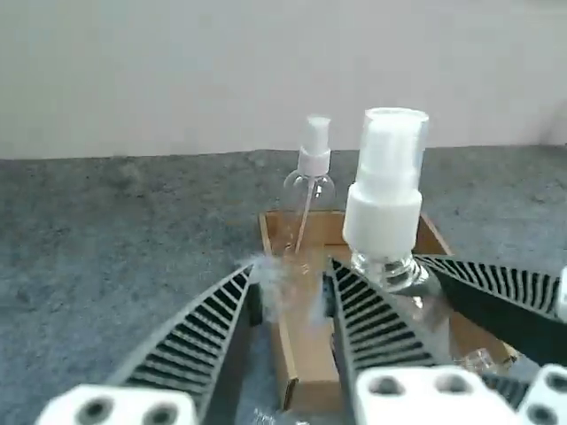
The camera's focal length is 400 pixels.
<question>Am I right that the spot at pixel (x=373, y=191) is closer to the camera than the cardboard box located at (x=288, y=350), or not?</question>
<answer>yes</answer>
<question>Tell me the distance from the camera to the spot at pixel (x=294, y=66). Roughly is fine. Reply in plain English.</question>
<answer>It's about 17 in away.</answer>
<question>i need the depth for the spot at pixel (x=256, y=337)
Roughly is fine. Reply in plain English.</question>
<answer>The camera is 12 in from the spot at pixel (x=256, y=337).</answer>
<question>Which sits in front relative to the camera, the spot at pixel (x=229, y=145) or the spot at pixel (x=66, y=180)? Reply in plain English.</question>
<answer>The spot at pixel (x=66, y=180).</answer>
